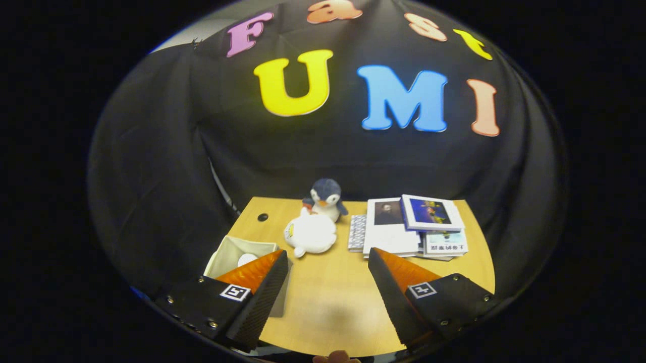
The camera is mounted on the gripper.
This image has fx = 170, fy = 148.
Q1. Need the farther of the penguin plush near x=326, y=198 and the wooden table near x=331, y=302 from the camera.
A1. the penguin plush

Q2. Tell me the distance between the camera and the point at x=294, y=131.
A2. around 22.9 in

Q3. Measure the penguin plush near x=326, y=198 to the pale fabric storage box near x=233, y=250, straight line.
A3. around 13.8 in

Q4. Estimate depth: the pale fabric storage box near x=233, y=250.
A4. around 16.4 in

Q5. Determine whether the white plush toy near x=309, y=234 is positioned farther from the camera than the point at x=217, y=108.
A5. no

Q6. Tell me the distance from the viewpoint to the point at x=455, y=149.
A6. around 18.2 in

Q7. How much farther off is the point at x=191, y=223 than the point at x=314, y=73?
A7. around 14.8 in

